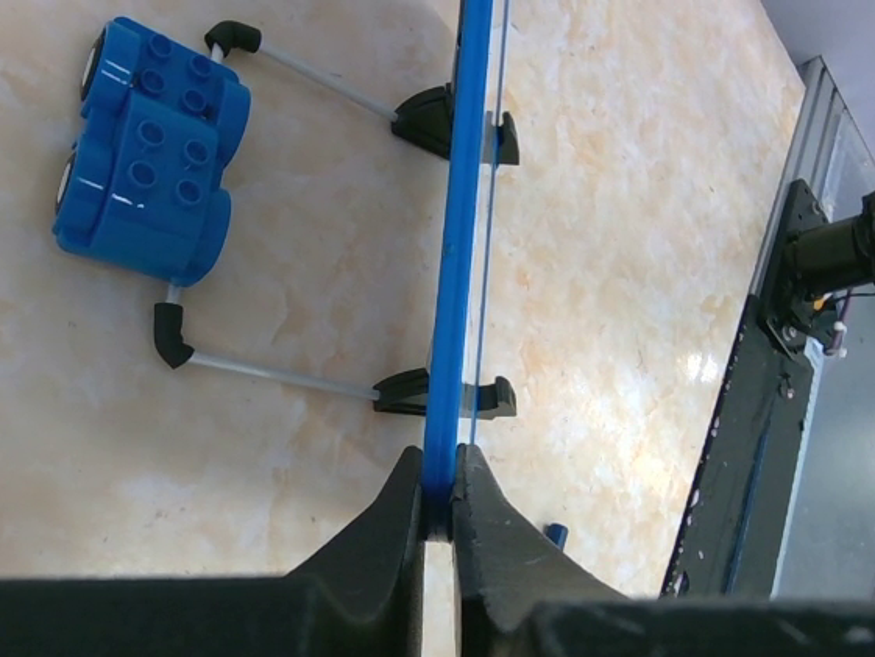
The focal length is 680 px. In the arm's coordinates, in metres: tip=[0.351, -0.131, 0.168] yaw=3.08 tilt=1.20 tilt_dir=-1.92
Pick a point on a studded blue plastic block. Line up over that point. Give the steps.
Studded blue plastic block: at (166, 102)
Going straight down, the gripper lands at: (217, 494)
Gap right in the image ≈ -0.041 m
Gap up in the image ≈ 0.146 m
Image right, in the arm's axes = (cos(yaw), sin(yaw)) = (cos(3.08), sin(3.08)) = (-0.998, 0.062)
Image up, in the arm's axes = (-sin(yaw), cos(yaw)) = (-0.062, -0.998)
Move = gap right × image right + gap up × image up = -0.041 × (-0.998, 0.062) + 0.146 × (-0.062, -0.998) = (0.032, -0.148) m
Goal = tip + move = (0.351, -0.131) + (0.032, -0.148) = (0.383, -0.279) m
Distance to move = √(0.032² + (-0.148)²) = 0.151 m
Already lined up (within 0.02 m)? 0.151 ≥ 0.02, so no
